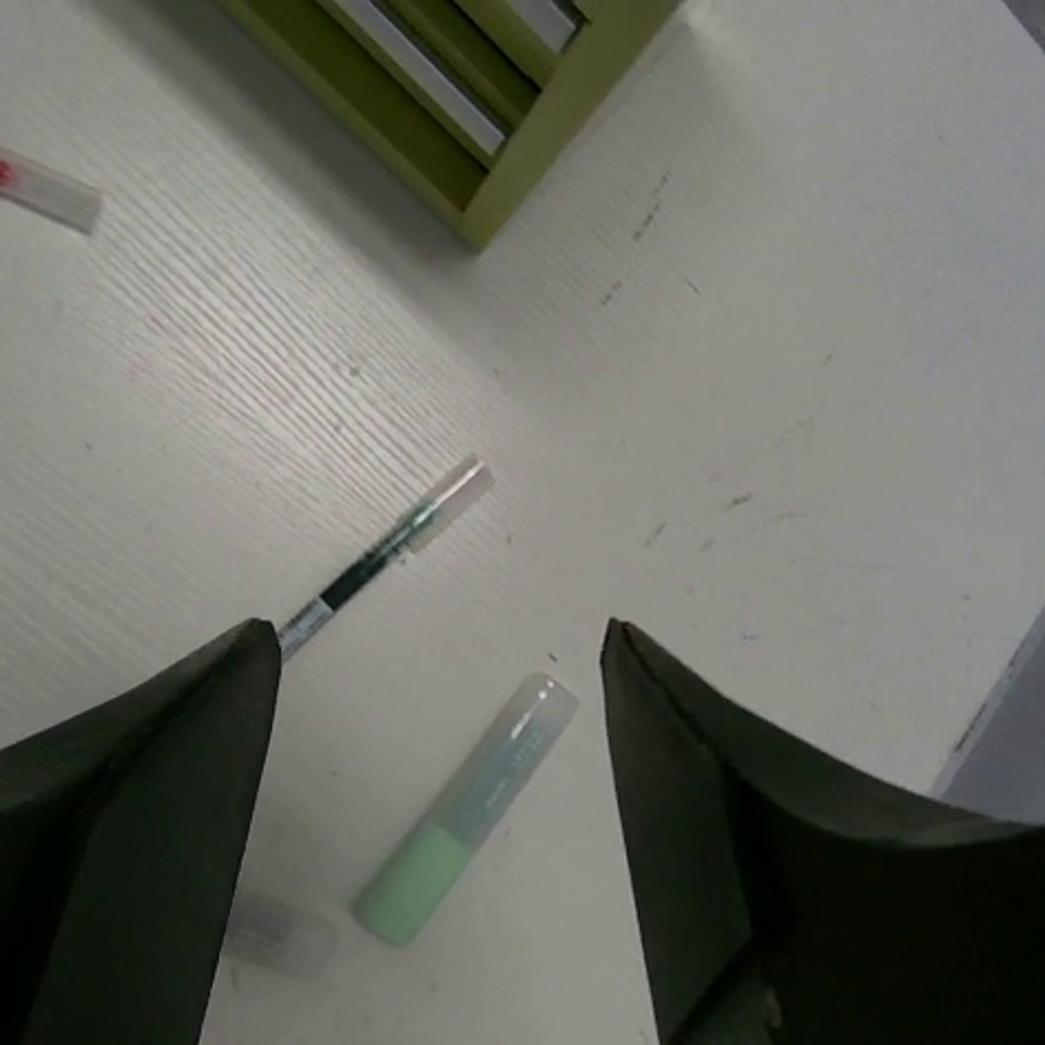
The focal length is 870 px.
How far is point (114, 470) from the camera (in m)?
0.315
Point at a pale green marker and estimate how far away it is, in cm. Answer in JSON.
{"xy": [423, 868], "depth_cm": 33.2}
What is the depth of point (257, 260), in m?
0.330
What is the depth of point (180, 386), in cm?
32.2
